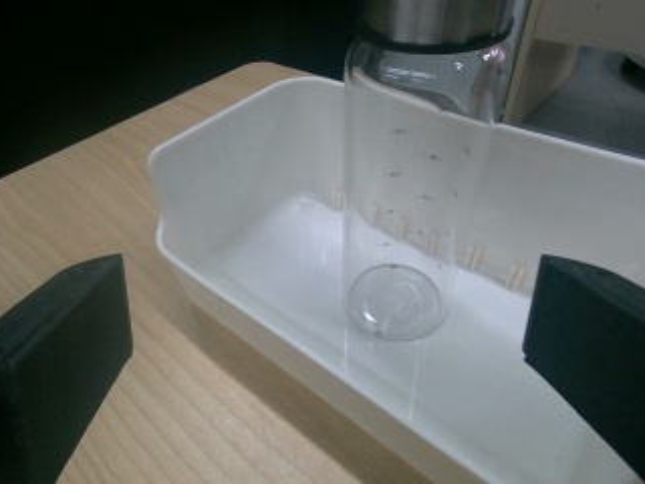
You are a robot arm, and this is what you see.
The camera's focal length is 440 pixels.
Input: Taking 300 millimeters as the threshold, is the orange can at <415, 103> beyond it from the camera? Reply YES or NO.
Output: I can't answer that: there isn't an orange can in the photo.
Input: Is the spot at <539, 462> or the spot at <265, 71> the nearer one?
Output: the spot at <539, 462>
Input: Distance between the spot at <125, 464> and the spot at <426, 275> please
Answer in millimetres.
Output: 164 millimeters
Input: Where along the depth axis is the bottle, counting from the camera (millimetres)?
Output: 177 millimeters
